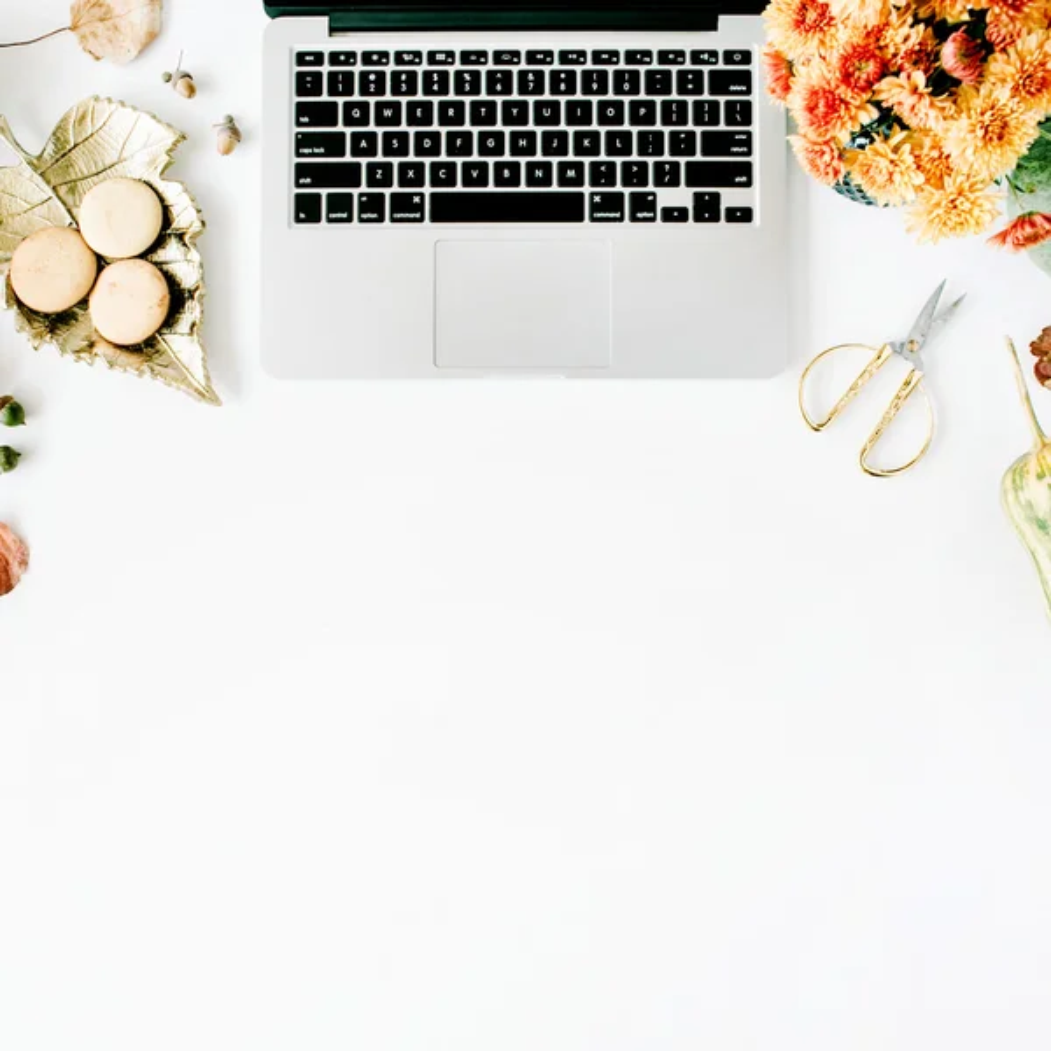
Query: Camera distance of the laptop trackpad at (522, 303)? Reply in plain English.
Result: Seen from the camera, the laptop trackpad at (522, 303) lies at a depth of 86.3 centimetres.
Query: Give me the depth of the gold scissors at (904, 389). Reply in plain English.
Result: The distance between the lens and the gold scissors at (904, 389) is 86.6 centimetres.
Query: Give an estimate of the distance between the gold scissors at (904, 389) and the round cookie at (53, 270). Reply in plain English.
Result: Between the gold scissors at (904, 389) and the round cookie at (53, 270), the distance is 51.4 centimetres.
